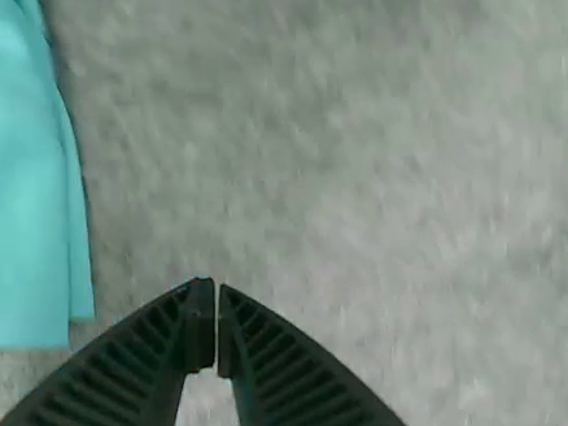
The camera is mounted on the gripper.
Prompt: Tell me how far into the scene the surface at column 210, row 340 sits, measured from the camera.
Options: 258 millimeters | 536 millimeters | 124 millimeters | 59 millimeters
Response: 124 millimeters

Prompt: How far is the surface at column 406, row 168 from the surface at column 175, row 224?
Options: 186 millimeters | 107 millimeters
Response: 107 millimeters

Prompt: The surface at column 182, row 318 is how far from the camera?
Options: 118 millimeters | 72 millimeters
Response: 118 millimeters

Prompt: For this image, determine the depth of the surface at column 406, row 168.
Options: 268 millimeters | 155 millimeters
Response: 268 millimeters

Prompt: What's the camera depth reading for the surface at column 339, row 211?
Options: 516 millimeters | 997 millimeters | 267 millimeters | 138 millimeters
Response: 267 millimeters

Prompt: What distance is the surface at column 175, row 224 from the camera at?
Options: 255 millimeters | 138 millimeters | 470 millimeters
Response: 255 millimeters

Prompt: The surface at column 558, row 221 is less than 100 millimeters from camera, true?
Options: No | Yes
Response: No

